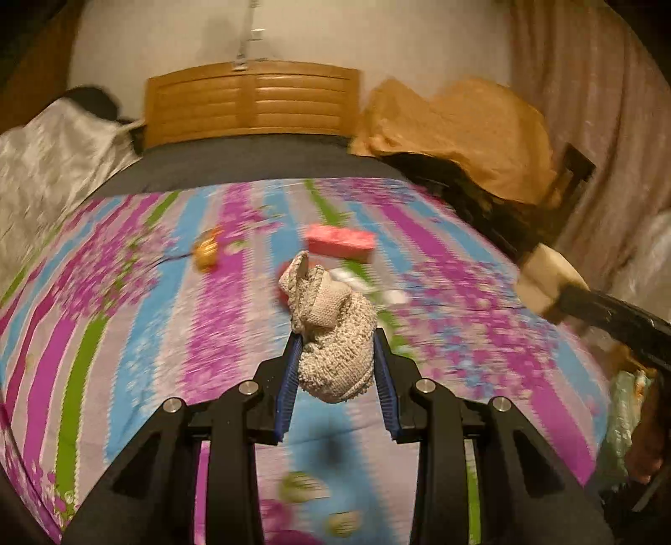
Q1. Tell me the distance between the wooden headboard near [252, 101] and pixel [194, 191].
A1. 1079mm

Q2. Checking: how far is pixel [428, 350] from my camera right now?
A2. 333mm

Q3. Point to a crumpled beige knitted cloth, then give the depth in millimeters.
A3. [331, 336], 108mm

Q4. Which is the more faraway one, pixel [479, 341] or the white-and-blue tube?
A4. I can't tell, because I don't see any white-and-blue tube.

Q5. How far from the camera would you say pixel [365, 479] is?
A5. 196mm

